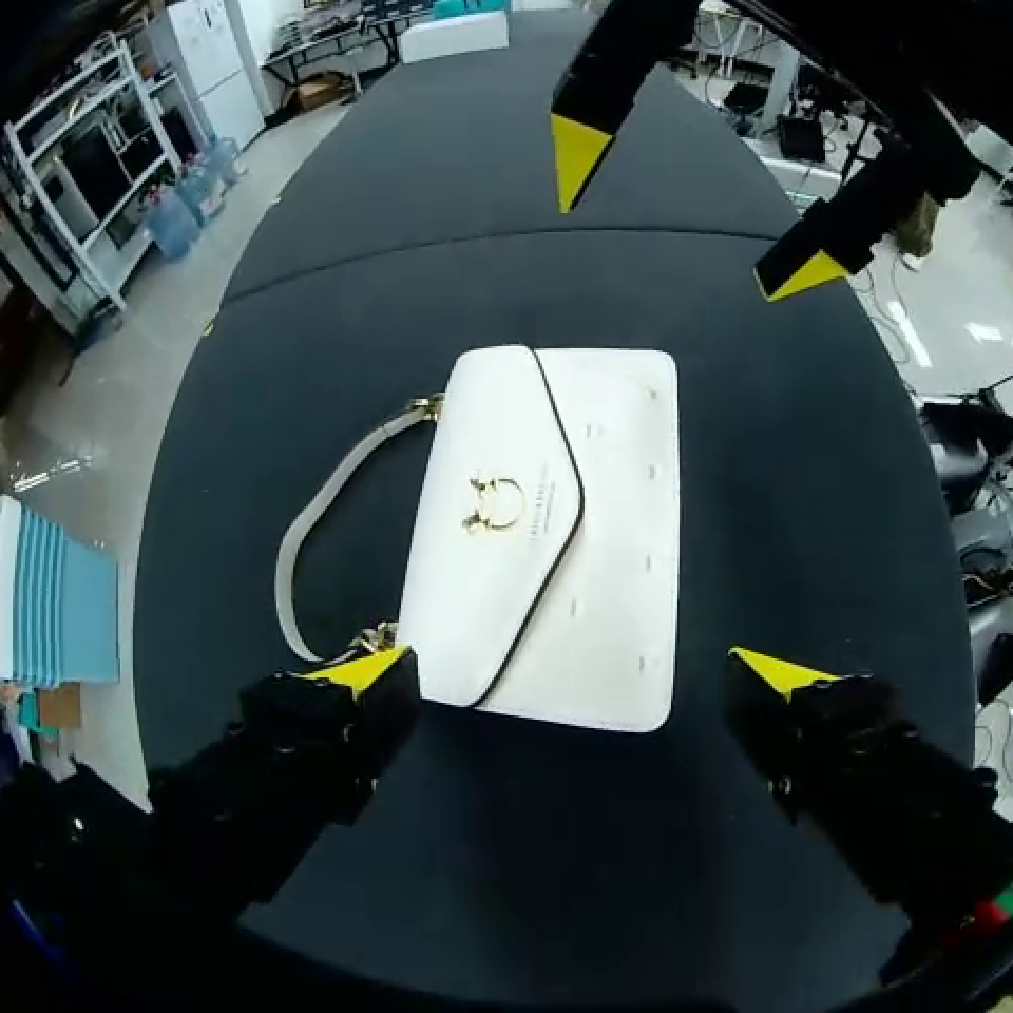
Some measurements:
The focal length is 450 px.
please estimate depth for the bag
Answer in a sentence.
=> It's roughly 20.1 cm from the lens.
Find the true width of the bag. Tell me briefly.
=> Around 13.1 cm, I'd say.
